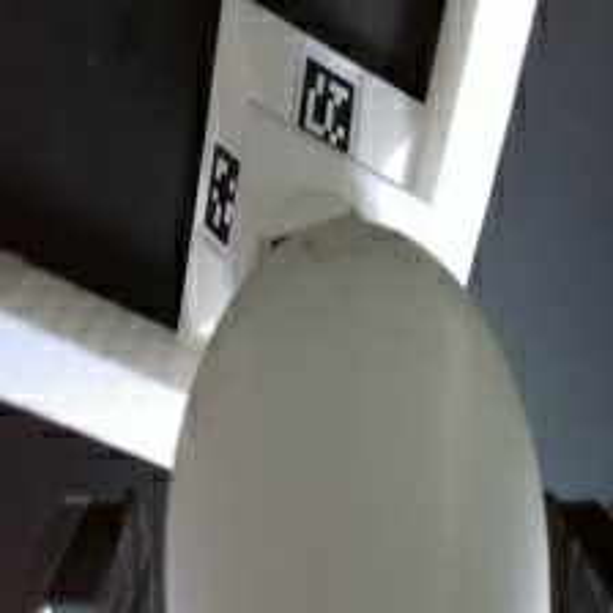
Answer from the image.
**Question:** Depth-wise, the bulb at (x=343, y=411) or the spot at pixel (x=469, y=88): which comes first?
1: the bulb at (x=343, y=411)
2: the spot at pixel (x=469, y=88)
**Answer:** 1

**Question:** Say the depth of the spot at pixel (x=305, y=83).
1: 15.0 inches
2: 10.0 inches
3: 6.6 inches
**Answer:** 3

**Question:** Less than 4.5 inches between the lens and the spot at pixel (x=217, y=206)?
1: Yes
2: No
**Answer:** 2

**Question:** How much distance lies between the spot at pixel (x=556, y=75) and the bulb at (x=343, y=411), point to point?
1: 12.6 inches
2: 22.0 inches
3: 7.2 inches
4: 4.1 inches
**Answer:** 3

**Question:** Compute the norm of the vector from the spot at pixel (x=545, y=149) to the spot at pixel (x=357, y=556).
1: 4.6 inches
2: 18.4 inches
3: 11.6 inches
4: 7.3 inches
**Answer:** 4

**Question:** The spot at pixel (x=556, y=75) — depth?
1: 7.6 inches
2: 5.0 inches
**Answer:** 1

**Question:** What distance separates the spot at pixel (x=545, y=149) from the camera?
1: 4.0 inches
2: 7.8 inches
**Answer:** 2

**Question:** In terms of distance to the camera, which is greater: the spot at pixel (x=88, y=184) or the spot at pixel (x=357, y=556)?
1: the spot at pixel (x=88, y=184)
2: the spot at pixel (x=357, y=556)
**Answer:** 1

